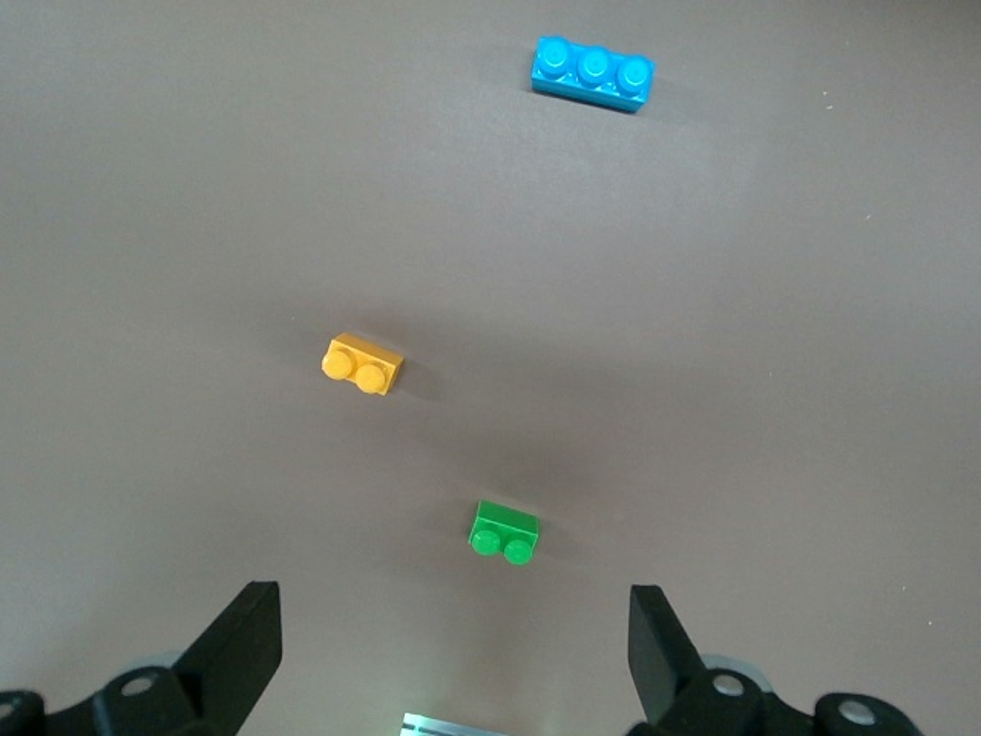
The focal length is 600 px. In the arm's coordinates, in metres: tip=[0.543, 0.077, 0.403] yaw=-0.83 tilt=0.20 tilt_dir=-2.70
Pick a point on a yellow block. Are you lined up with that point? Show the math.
Yellow block: pixel (353, 359)
Where the gripper would land: (509, 321)
Gap right in the picture: about -0.138 m
Gap up in the picture: about -0.025 m
Picture right, in the arm's axes = (cos(yaw), sin(yaw)) = (cos(-0.83), sin(-0.83)) = (0.675, -0.738)
Picture up, in the arm's axes = (-sin(yaw), cos(yaw)) = (0.738, 0.675)
Move = gap right * picture right + gap up * picture up = -0.138 * (0.675, -0.738) + (-0.025) * (0.738, 0.675) = (-0.112, 0.085) m
Goal = tip + move = (0.543, 0.077) + (-0.112, 0.085) = (0.431, 0.162) m
Length of the move = sqrt((-0.112)^2 + 0.085^2) = 0.141 m
Lined up (within 0.02 m)? 0.141 >= 0.02, so no
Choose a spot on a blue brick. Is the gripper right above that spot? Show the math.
Blue brick: pixel (593, 75)
Where the gripper would land: (509, 321)
Gap right in the picture: about 0.070 m
Gap up in the picture: about 0.201 m
Picture right, in the arm's axes = (cos(yaw), sin(yaw)) = (cos(-0.83), sin(-0.83)) = (0.675, -0.738)
Picture up, in the arm's axes = (-sin(yaw), cos(yaw)) = (0.738, 0.675)
Move = gap right * picture right + gap up * picture up = 0.070 * (0.675, -0.738) + 0.201 * (0.738, 0.675) = (0.196, 0.084) m
Goal = tip + move = (0.543, 0.077) + (0.196, 0.084) = (0.739, 0.161) m
Length of the move = sqrt(0.196^2 + 0.084^2) = 0.213 m
Lined up (within 0.02 m)? 0.213 >= 0.02, so no
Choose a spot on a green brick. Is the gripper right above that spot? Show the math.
Green brick: pixel (506, 529)
Where the gripper would land: (509, 321)
Gap right in the picture: about -0.004 m
Gap up in the picture: about -0.196 m
Picture right, in the arm's axes = (cos(yaw), sin(yaw)) = (cos(-0.83), sin(-0.83)) = (0.675, -0.738)
Picture up, in the arm's axes = (-sin(yaw), cos(yaw)) = (0.738, 0.675)
Move = gap right * picture right + gap up * picture up = -0.004 * (0.675, -0.738) + (-0.196) * (0.738, 0.675) = (-0.147, -0.129) m
Goal = tip + move = (0.543, 0.077) + (-0.147, -0.129) = (0.396, -0.052) m
Length of the move = sqrt((-0.147)^2 + (-0.129)^2) = 0.196 m
Lined up (within 0.02 m)? 0.196 >= 0.02, so no
